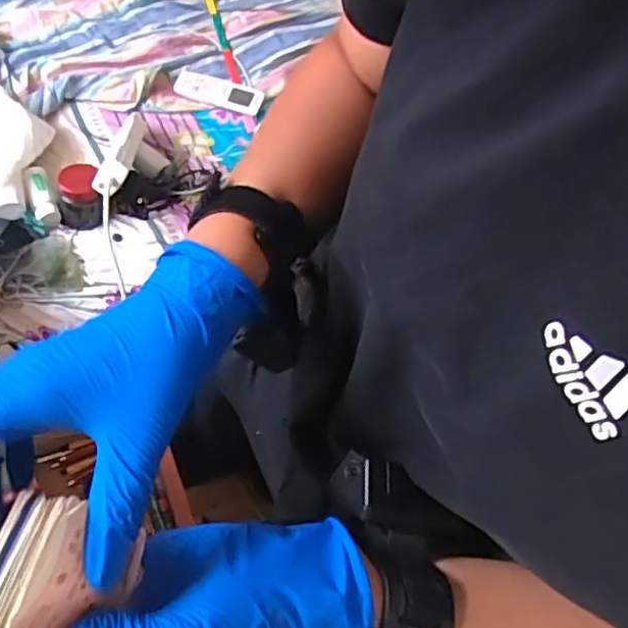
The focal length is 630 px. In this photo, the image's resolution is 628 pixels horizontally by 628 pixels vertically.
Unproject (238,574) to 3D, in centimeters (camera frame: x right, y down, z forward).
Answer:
(-3.4, 11.1, 26.9)

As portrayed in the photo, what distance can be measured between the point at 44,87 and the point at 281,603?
1.083 m

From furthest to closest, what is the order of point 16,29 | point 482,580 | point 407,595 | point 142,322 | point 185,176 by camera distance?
point 16,29, point 185,176, point 482,580, point 407,595, point 142,322

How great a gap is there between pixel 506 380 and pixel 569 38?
11.6cm

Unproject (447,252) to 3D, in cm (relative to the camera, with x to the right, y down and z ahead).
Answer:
(4.7, -2.3, 23.9)

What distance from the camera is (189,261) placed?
11.41 inches

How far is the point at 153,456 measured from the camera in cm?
25.2

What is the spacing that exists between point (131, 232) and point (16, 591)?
79.9 centimetres

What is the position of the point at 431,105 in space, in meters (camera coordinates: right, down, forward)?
(0.043, -0.079, 0.245)

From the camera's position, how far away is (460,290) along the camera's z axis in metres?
0.242

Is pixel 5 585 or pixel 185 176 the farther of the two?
pixel 185 176

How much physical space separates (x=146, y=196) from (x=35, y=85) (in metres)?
0.335

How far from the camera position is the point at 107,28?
1177mm

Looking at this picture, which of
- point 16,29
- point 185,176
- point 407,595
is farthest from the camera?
point 16,29

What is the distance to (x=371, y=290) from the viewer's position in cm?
27.7

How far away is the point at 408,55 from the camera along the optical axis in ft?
0.857

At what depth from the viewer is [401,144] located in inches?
10.14

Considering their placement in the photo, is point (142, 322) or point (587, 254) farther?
point (142, 322)

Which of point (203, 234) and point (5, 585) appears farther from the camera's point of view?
point (203, 234)

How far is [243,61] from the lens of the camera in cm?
117.5

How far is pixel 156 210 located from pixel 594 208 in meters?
0.871

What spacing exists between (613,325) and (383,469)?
14.3cm

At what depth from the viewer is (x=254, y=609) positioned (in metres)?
0.261
